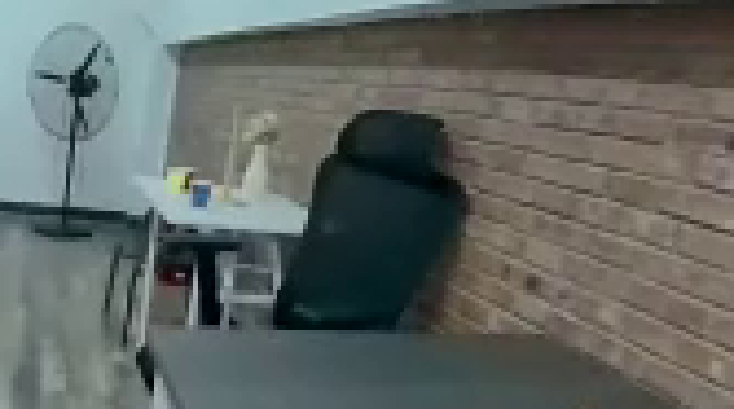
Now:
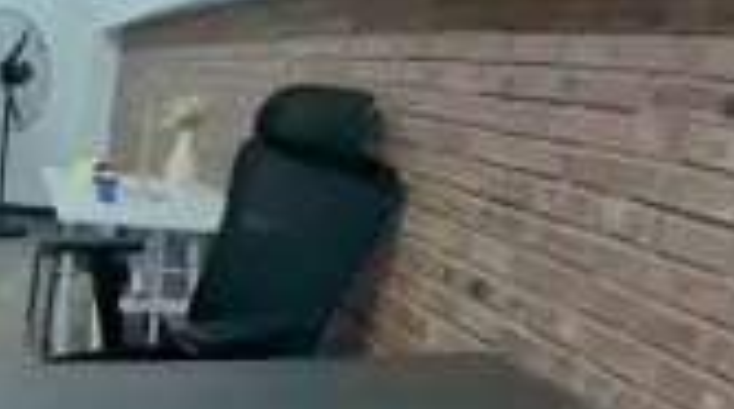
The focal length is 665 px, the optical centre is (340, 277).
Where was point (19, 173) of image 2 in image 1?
[88, 178]
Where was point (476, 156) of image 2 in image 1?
[531, 174]
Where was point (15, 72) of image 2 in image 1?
[83, 84]
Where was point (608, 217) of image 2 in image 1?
[639, 226]
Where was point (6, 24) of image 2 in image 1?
[75, 39]
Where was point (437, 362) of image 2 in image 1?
[496, 343]
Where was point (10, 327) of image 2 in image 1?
[89, 319]
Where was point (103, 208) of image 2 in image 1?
[199, 213]
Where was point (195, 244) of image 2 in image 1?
[276, 245]
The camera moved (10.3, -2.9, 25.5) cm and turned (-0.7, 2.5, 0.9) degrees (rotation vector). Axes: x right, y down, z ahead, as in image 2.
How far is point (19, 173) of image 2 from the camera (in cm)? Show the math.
In image 1: (88, 178)
Lens distortion: too large to triangulate
Estimated depth ~ 392.9 cm
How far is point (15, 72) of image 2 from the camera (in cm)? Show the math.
In image 1: (83, 84)
Lens distortion: too large to triangulate
Estimated depth ~ 361.0 cm
